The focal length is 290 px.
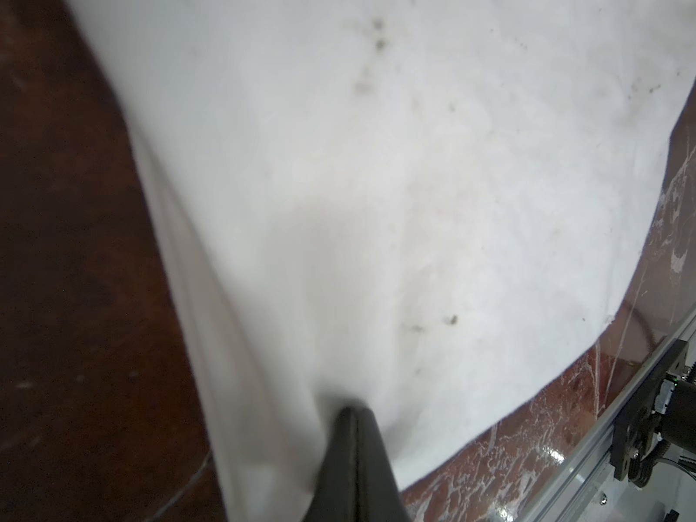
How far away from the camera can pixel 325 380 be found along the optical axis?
3.45 inches

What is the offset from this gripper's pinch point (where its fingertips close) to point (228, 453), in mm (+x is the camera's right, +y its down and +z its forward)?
(-35, -2, -14)

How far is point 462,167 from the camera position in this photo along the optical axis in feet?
0.281

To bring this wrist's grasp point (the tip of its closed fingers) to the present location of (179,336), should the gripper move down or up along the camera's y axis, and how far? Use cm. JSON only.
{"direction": "up", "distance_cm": 3.4}

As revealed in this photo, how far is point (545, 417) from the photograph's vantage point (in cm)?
18.5

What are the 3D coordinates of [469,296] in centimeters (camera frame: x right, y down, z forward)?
(4.1, 1.1, 9.7)

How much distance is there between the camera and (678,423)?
0.281 meters

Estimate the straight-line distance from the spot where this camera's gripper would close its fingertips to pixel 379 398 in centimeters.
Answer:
1.1

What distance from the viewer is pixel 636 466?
0.277m

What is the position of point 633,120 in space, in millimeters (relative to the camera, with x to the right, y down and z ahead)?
(138, -63, 135)

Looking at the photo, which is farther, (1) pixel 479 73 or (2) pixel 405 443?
(2) pixel 405 443

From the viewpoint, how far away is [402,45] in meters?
0.071

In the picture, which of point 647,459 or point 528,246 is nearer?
point 528,246

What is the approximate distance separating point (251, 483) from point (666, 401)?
0.416 m

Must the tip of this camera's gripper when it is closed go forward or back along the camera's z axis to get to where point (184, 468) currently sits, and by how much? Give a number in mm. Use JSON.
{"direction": "back", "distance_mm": 18}

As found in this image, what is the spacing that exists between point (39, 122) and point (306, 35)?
51 millimetres

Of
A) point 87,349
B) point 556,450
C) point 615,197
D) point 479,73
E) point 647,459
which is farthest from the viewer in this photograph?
point 647,459

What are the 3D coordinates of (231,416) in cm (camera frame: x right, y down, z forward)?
(-3.0, 3.8, 7.9)

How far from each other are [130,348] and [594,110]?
0.175 m

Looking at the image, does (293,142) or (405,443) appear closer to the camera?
(293,142)

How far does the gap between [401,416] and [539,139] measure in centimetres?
10.4

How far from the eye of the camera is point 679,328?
1.158 feet

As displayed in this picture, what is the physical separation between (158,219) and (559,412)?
251mm

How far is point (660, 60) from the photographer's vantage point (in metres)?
0.142

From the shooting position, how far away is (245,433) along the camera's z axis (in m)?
0.081

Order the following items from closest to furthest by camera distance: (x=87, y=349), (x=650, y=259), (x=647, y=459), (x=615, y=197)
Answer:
1. (x=87, y=349)
2. (x=615, y=197)
3. (x=650, y=259)
4. (x=647, y=459)

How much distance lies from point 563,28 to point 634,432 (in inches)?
13.89
